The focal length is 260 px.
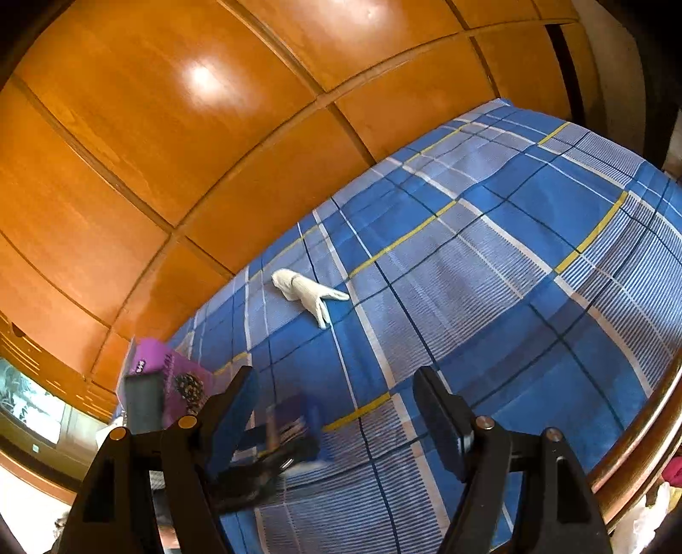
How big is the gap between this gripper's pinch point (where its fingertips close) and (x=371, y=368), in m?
0.10

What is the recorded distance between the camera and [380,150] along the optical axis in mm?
452

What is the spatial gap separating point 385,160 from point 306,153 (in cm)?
14.8

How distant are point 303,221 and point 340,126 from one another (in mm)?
197

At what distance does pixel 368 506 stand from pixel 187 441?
0.524 ft

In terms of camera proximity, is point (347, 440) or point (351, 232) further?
point (351, 232)

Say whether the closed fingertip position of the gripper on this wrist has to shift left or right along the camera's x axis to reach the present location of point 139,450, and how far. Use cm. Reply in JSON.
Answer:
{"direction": "left", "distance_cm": 6.8}

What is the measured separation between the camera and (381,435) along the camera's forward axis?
182mm

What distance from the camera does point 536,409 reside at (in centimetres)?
12.3

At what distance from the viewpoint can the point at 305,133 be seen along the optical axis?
0.41 metres

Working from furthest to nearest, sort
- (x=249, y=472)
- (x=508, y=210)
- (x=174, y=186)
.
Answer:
(x=174, y=186)
(x=508, y=210)
(x=249, y=472)

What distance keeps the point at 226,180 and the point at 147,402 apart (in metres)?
0.42

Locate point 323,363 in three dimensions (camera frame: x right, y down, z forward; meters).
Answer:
(-0.011, 0.068, 0.260)

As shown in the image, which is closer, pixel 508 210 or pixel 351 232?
pixel 508 210

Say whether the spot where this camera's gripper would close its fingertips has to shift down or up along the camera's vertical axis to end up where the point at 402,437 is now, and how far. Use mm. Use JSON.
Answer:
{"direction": "down", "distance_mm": 70}

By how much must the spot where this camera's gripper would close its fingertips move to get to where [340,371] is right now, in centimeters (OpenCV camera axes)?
(0.5, 3.5, 11.2)

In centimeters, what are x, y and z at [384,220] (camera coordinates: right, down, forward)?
(6.7, -10.0, 33.3)

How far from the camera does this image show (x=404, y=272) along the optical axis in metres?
0.27

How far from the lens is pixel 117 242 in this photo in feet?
1.39

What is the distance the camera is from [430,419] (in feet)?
0.28

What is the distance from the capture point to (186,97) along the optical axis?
0.30m

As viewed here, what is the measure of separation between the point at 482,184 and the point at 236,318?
1.372 ft

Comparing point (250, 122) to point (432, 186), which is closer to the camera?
point (432, 186)

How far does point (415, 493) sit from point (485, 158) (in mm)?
395

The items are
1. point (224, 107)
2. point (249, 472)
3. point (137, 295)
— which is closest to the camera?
point (249, 472)

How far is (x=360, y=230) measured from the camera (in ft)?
1.15

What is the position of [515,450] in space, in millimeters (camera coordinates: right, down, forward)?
(57, 48, 56)
